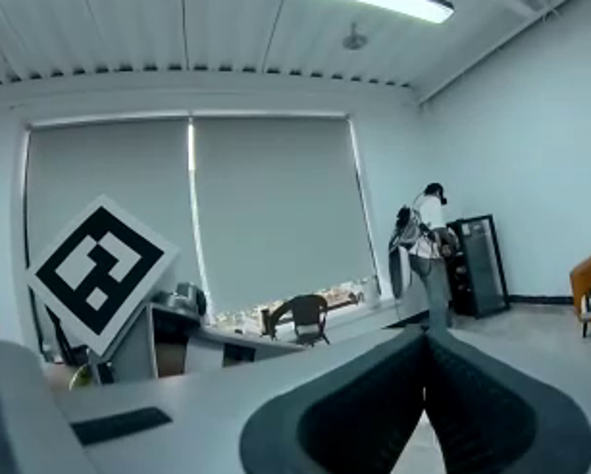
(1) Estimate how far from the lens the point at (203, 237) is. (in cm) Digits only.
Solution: 293.8
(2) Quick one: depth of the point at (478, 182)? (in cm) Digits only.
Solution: 262.1
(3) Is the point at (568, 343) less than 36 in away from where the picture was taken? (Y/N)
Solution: N
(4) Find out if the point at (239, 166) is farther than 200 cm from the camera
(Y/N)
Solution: Y
